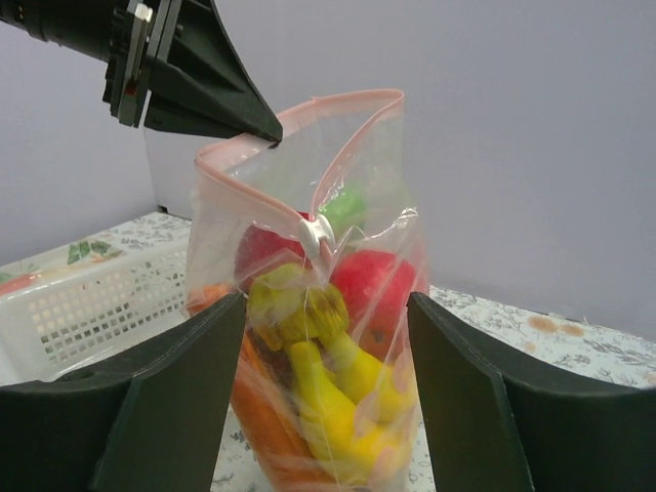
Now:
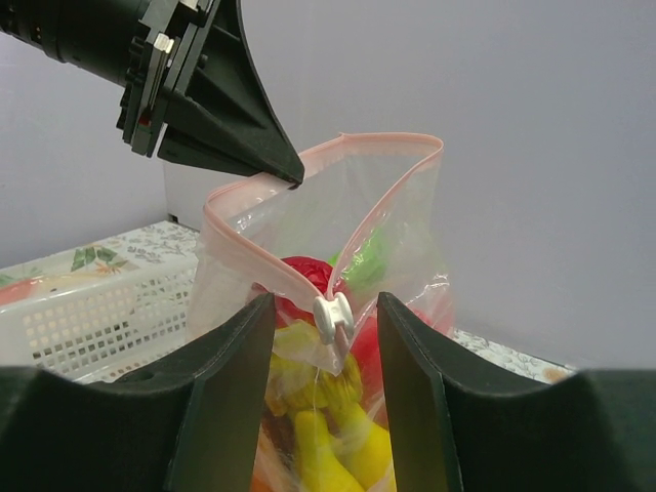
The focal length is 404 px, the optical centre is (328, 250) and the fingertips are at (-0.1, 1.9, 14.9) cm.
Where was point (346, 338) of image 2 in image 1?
[329, 250]
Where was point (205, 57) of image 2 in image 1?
[181, 27]
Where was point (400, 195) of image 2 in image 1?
[367, 141]
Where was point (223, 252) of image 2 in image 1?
[216, 197]
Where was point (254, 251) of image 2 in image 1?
[244, 191]
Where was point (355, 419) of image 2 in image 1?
[341, 341]
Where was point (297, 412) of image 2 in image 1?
[292, 344]
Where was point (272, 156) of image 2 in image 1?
[251, 117]
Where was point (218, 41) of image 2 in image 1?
[191, 12]
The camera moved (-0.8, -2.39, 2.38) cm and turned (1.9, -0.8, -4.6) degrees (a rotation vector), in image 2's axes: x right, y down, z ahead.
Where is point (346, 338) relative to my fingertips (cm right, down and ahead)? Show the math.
Same point in image 1: (329, 250)
Lens distortion: small
With the camera's turn undone = (329, 250) rotated by (-1.9, 0.8, 4.6) degrees = (334, 264)
Shift in y = 264 - 338 = -74 px
Pixels from centre = 264 - 250 = 14 px
Depth = (focal length × move down - pixels from centre × move ahead) / shift = (404 × (-2.39) - 14 × 2.38) / (-74) = (-965.56 - 33.32) / (-74) = -998.88 / (-74) = 13.5 cm
Right of the camera = (x - centre x) × depth / focal length = (346 - 328) × 13.5 / 404 = 0.6 cm
Down from the camera = (y - centre y) × depth / focal length = (338 - 250) × 13.5 / 404 = 2.9 cm
Offset = (right, down, depth) - fingertips = (0.6, 2.9, 13.5) - (-0.1, 1.9, 14.9) = (0.7, 1.0, -1.4) cm
If I closed now, would that point be between the fingertips? yes
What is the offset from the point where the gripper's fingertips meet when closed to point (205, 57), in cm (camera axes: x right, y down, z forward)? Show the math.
Same point in image 1: (181, 27)
Lens distortion: small, but the point shifts too little to triangulate reliably
Estimated depth ≈ 20.7 cm
Right of the camera = (x - centre x) × depth / focal length = (205 - 328) × 20.7 / 404 = -6.3 cm
Down from the camera = (y - centre y) × depth / focal length = (57 - 250) × 20.7 / 404 = -9.9 cm
Offset = (right, down, depth) - fingertips = (-6.3, -9.9, 20.7) - (-0.1, 1.9, 14.9) = (-6.2, -11.8, 5.8) cm
If I closed now, would that point be between the fingertips? no
